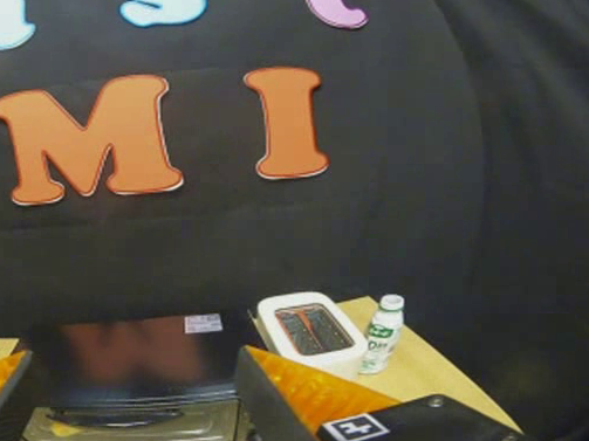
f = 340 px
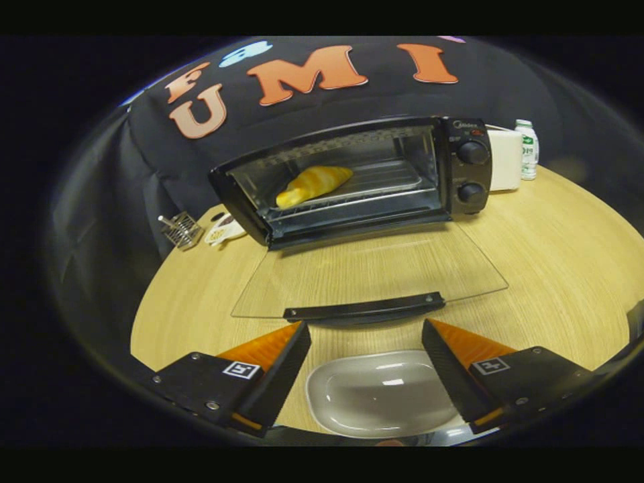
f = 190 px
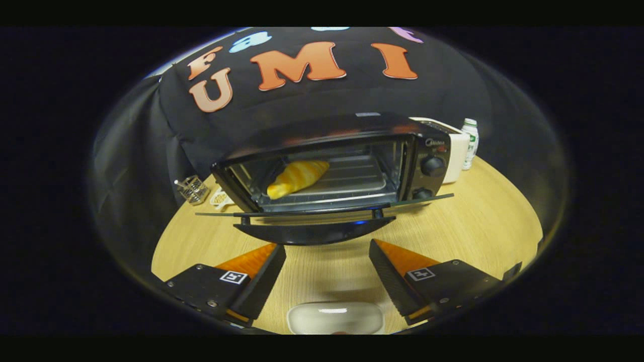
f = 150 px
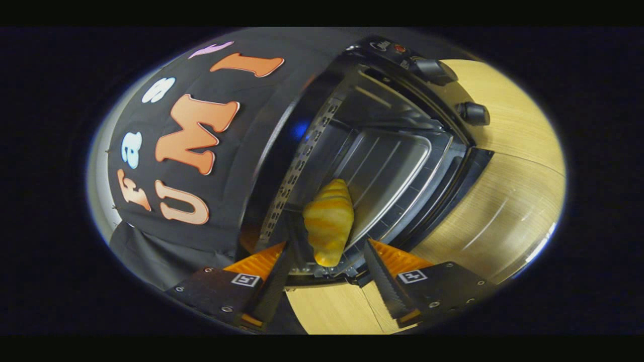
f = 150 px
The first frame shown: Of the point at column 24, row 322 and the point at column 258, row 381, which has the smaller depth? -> point at column 258, row 381
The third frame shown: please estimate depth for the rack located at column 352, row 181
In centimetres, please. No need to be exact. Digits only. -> 33
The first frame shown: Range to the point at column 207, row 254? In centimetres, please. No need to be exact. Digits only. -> 81
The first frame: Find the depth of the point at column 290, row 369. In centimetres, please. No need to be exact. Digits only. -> 14
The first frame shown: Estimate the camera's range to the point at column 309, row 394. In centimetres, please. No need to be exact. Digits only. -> 12
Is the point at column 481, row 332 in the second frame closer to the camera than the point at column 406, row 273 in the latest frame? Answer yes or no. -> No
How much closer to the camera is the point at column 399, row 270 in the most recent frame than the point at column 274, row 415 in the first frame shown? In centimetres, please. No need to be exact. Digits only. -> 3
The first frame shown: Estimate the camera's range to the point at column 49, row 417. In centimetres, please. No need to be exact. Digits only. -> 30
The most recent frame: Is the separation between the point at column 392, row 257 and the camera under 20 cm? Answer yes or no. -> Yes
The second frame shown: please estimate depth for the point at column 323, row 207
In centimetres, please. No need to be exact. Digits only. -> 36
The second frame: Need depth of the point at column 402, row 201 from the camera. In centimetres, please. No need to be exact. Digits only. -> 32
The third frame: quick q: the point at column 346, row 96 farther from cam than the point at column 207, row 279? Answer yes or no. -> Yes
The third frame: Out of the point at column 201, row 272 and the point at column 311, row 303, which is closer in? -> point at column 201, row 272
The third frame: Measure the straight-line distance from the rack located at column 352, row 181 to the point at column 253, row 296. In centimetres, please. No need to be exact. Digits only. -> 33
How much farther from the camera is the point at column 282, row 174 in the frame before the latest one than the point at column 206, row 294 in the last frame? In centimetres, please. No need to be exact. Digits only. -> 30
